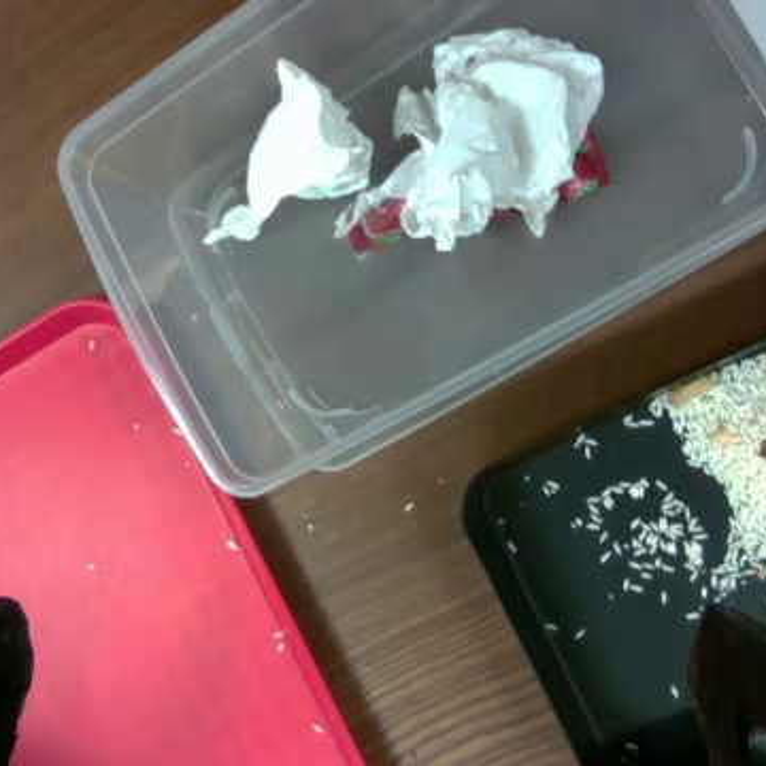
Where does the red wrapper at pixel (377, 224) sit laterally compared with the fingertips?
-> right by 0.3 inches
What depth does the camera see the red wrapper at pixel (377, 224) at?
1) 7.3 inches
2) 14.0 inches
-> 2)
